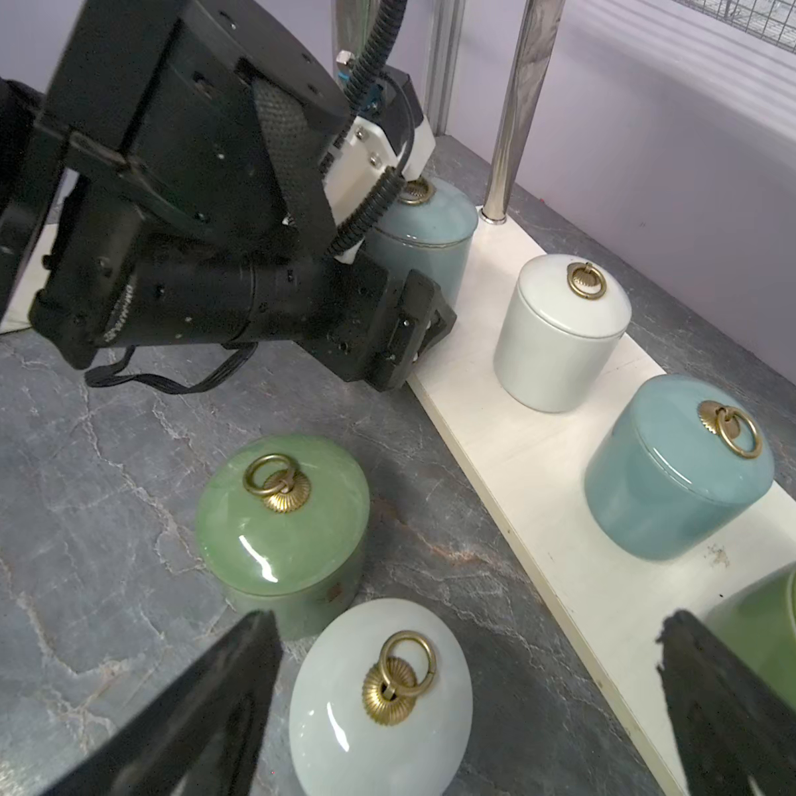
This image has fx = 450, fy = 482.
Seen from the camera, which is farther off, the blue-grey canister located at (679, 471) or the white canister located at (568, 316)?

the white canister

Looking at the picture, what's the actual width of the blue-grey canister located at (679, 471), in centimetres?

9.7 cm

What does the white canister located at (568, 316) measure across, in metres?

0.069 m

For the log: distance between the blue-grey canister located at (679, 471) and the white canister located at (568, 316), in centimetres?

10.1 cm

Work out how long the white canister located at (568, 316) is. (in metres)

0.098 m

